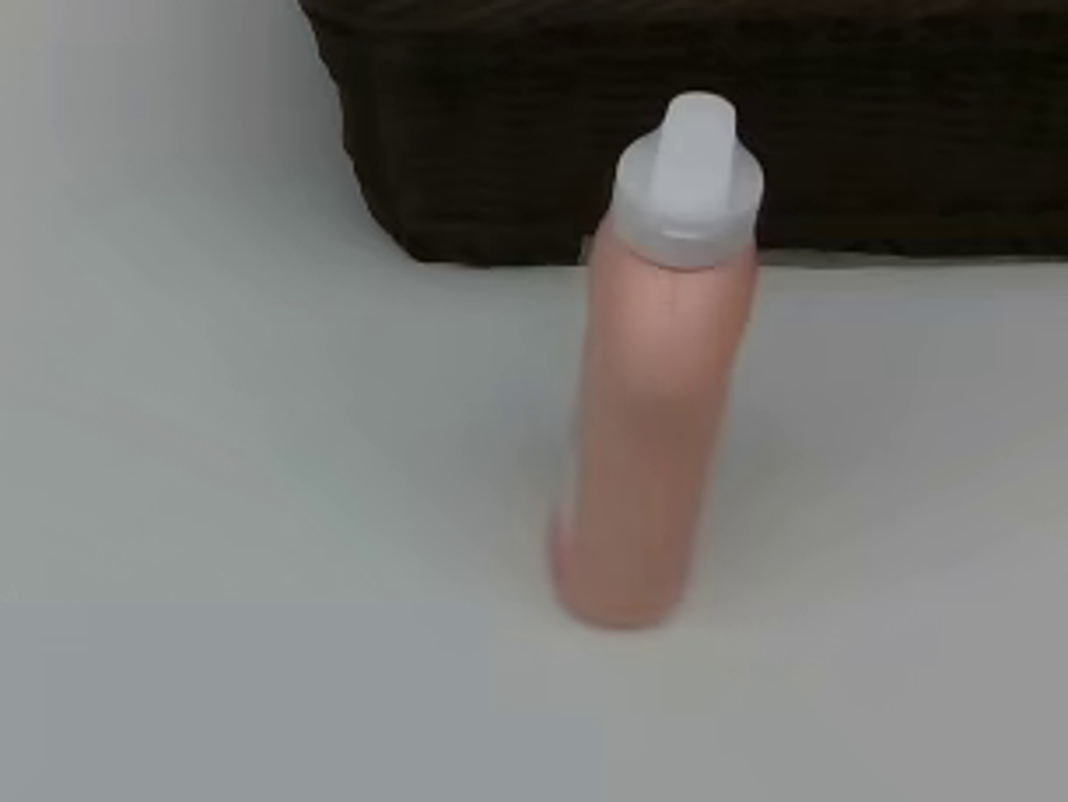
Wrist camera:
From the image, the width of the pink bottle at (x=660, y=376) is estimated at 2.9 centimetres.
